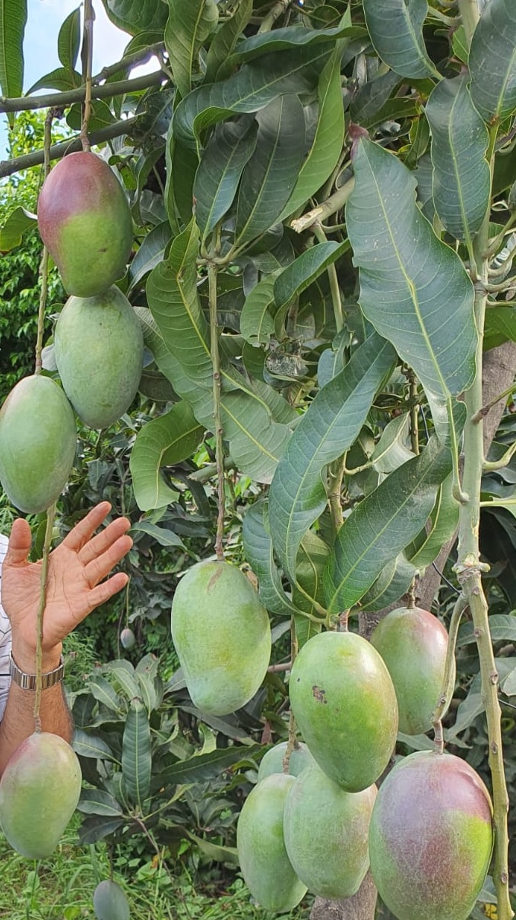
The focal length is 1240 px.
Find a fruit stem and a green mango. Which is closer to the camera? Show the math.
Fruit stem: pixel (216, 402), depth ≈ 122.0 cm
Green mango: pixel (344, 707), depth ≈ 102.5 cm
Comparison: 102.5 < 122.0
Answer: green mango
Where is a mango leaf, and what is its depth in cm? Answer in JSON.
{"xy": [410, 275], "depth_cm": 103.5}
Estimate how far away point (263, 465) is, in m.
1.225
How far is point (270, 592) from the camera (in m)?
1.154
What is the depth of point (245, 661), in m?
1.172
